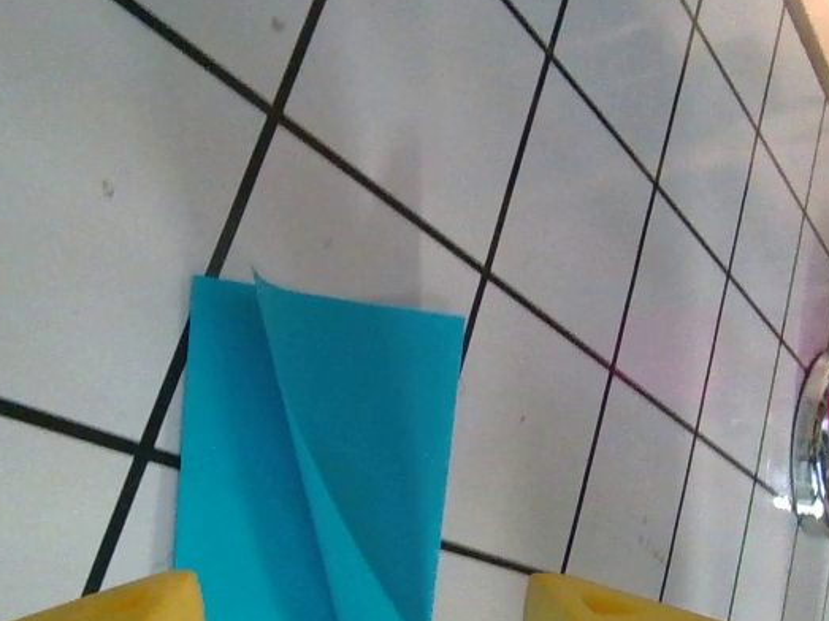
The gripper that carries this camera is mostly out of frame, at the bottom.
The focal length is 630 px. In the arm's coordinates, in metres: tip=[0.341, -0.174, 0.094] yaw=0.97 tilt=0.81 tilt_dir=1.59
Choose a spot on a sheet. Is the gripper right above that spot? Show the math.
Sheet: pixel (324, 498)
Going straight down, the gripper lands at: (143, 502)
Gap right in the picture ≈ 0.053 m
Gap up in the picture ≈ -0.005 m
Picture right, in the arm's axes = (cos(yaw), sin(yaw)) = (cos(0.97), sin(0.97)) = (0.565, 0.825)
Picture up, in the arm's axes = (-sin(yaw), cos(yaw)) = (-0.825, 0.565)
Move = gap right × picture right + gap up × picture up = 0.053 × (0.565, 0.825) + (-0.005) × (-0.825, 0.565) = (0.034, 0.041) m
Target = tip + move = (0.341, -0.174) + (0.034, 0.041) = (0.375, -0.133) m
Distance to move = √(0.034² + 0.041²) = 0.053 m
Lined up (within 0.02 m)? 0.053 ≥ 0.02, so no
